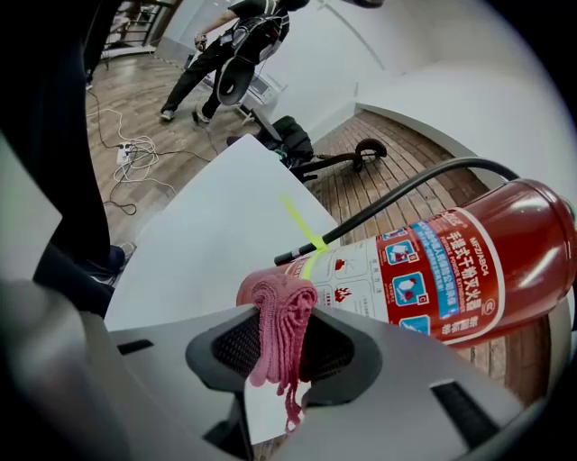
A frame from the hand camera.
How much further from the camera does the spot at pixel (x=251, y=269) appear to be than the cloth at (x=275, y=347)?
=> Depth difference is 18.6 cm.
Is it more than 30 cm from the camera to the hose at (x=390, y=197)? Reply YES or NO.
=> NO.
How far is it from the cloth at (x=275, y=347) over to the yellow-green plastic tag at (x=303, y=227)?
=> Looks like 13.7 cm.
Tell me if the table at (x=208, y=225) is farther away than the yellow-green plastic tag at (x=303, y=227). Reply YES or NO.
=> YES.
Which object has the greater depth, the spot at pixel (x=315, y=312) or the spot at pixel (x=301, y=204)?
=> The spot at pixel (x=301, y=204) is further away.
Could you estimate how far the spot at pixel (x=288, y=157) is from the camera?
=> It's about 93.3 cm away.
How far away from the viewer does the spot at pixel (x=279, y=354) sit?
=> Looks like 7.6 cm.
between the spot at pixel (x=202, y=159) and the spot at pixel (x=307, y=287) which is further from camera
=> The spot at pixel (x=202, y=159) sits farther back.
